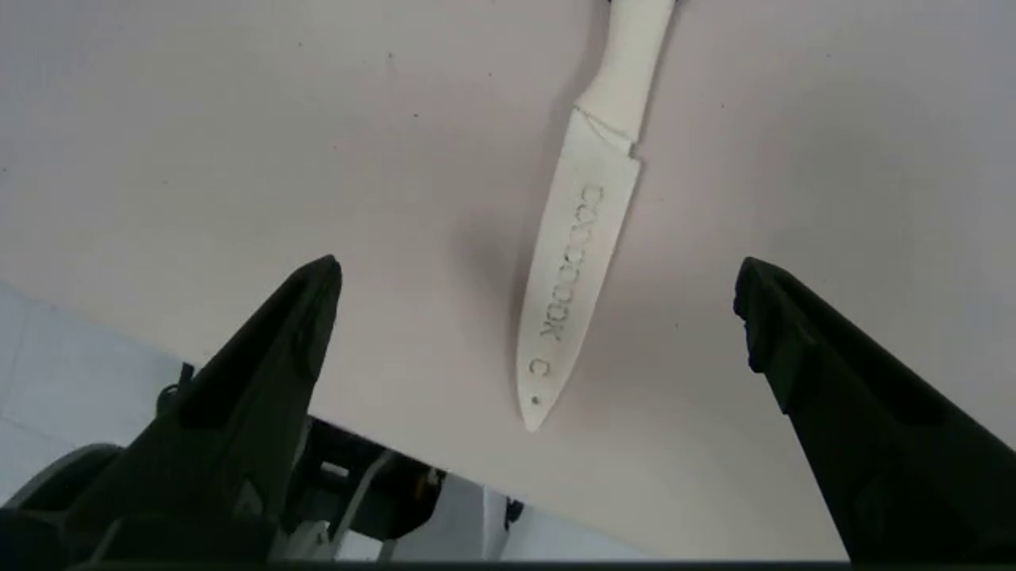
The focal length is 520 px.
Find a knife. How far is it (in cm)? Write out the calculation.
Location: (597, 167)
Edges: (548, 200), (623, 221)
Size in the image = sqrt((623 - 548)^2 + (221 - 200)^2) = 78 px
Actual size: about 2.7 cm
Depth = focal length * actual size / size in the image = 520 * 2.7 / 78 = 18.0 cm
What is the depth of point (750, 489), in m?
0.194
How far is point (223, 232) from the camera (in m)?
0.181
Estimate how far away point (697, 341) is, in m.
0.183
